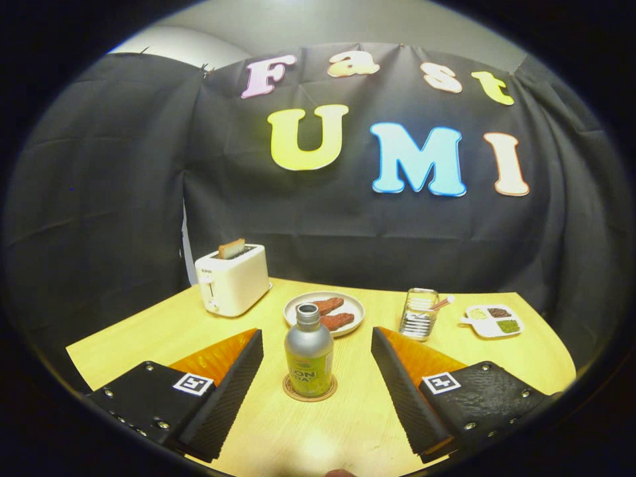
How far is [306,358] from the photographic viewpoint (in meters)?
0.21

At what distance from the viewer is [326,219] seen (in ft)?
2.51

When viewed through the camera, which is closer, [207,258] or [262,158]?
[207,258]

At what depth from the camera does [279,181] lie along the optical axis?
81.3 cm

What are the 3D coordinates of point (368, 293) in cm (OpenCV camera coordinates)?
(15.4, 18.9, 62.5)

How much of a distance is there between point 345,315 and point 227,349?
40.5 cm

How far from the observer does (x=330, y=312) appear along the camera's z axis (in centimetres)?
50.9

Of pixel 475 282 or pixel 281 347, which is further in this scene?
pixel 475 282

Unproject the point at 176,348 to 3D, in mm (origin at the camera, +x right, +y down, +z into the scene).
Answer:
(-322, 280, 351)

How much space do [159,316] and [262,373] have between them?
409 mm

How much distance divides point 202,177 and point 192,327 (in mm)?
847

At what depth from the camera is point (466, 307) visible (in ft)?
1.54

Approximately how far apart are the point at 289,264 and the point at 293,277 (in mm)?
60

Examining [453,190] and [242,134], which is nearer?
[453,190]

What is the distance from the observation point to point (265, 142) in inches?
31.93

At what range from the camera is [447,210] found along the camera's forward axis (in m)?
0.62

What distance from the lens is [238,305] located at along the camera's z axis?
1.662ft

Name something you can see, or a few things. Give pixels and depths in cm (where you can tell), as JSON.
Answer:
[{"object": "coaster", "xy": [310, 397], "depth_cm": 24.2}, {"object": "toaster", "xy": [232, 278], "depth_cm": 49.2}, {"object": "desk", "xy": [140, 331]}, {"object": "tray", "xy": [493, 320], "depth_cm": 36.1}, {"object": "cup", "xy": [419, 313], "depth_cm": 38.8}, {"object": "bottle", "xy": [309, 351], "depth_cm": 20.8}]
